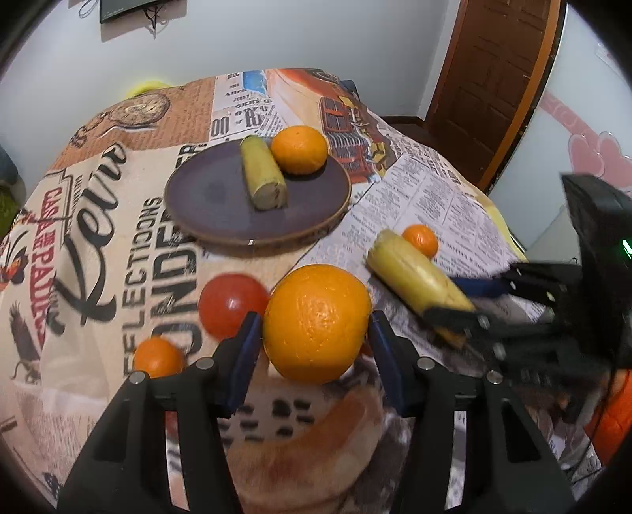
Input: From the dark plate seen at (207, 199) to the red tomato seen at (229, 295): what is the 3D move in camera-relative left/right, up/down and forward/back? (in metres) Round it. Count right and down and forward as positive. Format: JSON
Output: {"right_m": 0.06, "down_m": 0.08, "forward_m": -0.09}
Input: Is the orange seen at (319, 309) too wide for the fingers, given they open to 0.08 m? Format: JSON
Output: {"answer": false}
Input: Toward the dark plate seen at (207, 199): must the orange seen at (319, 309) shift left or right in the frame? Format: JSON
Output: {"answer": "left"}
Input: Direction in the image for moving the orange seen at (319, 309) to the dark plate seen at (207, 199)? Answer up or down. Format: JSON
Output: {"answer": "up"}
Input: Is the orange seen at (319, 309) at a larger or smaller distance from the camera than the dark plate seen at (207, 199)? Say farther or closer. Format: JSON
Output: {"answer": "closer"}
